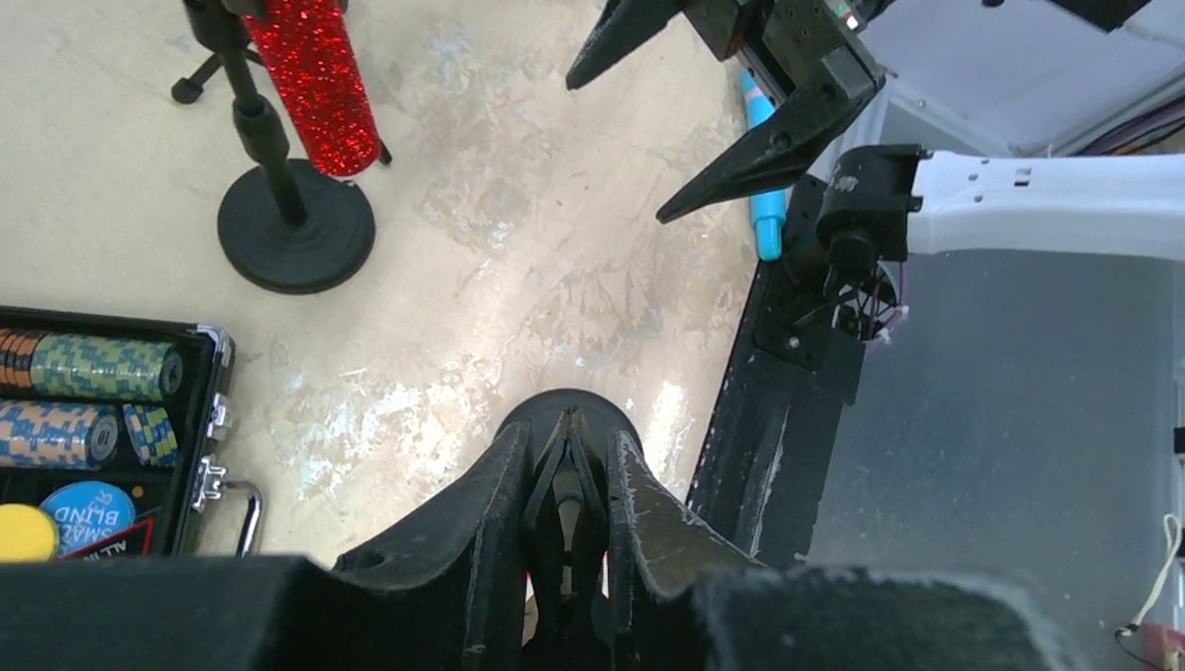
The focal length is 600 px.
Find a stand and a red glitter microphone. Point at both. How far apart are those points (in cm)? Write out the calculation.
Stand: at (294, 215), depth ≈ 43.8 cm
Red glitter microphone: at (298, 35), depth ≈ 24.9 cm
Gap in the image plane ≈ 10.5 cm
Depth gap = 43.8 - 24.9 = 18.9 cm
Total distance = sqrt(gap in the image plane^2 + depth gap^2) = sqrt(10.5^2 + 18.9^2) = 21.6 cm
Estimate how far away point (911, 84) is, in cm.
69.5
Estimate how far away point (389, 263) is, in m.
0.477
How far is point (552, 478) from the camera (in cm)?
11.4
